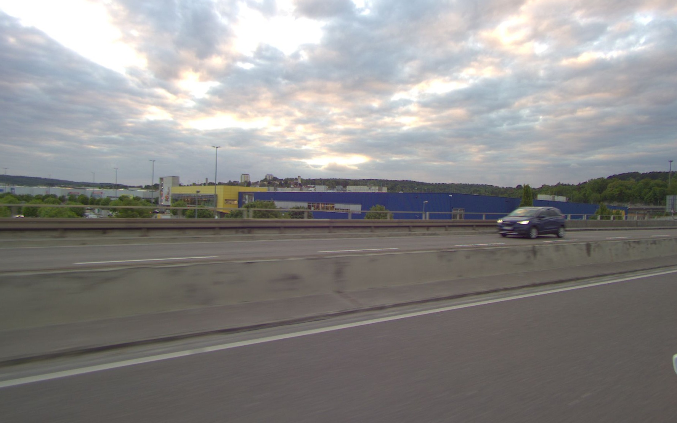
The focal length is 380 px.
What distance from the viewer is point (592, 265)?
1021cm

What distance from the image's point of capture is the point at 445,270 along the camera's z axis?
744cm

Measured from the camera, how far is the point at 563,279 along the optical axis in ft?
27.5

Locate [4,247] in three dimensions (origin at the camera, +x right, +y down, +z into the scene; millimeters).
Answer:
(-9427, 973, 10381)

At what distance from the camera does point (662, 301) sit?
6.76 meters

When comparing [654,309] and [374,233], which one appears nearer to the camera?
[654,309]

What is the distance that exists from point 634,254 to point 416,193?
68.6 metres

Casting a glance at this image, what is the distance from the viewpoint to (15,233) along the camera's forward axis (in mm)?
11141

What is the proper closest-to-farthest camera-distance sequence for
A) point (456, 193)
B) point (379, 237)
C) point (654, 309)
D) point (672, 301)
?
point (654, 309)
point (672, 301)
point (379, 237)
point (456, 193)

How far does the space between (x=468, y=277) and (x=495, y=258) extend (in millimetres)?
970

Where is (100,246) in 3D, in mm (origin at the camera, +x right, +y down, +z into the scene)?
(-7100, 1004, 11055)

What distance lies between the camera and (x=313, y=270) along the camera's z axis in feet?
19.5

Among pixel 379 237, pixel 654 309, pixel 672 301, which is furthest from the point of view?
pixel 379 237

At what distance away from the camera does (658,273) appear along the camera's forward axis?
32.4 ft

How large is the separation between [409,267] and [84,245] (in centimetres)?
993

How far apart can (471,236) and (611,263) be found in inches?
344

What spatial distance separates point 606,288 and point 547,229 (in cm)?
1299

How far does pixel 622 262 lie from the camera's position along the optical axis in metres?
11.0

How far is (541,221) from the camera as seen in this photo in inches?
760

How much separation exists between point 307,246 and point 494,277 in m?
6.18

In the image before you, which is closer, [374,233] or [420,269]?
[420,269]

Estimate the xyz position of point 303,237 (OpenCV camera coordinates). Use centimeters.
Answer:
(-146, 105, 1556)

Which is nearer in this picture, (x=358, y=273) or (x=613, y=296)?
(x=358, y=273)
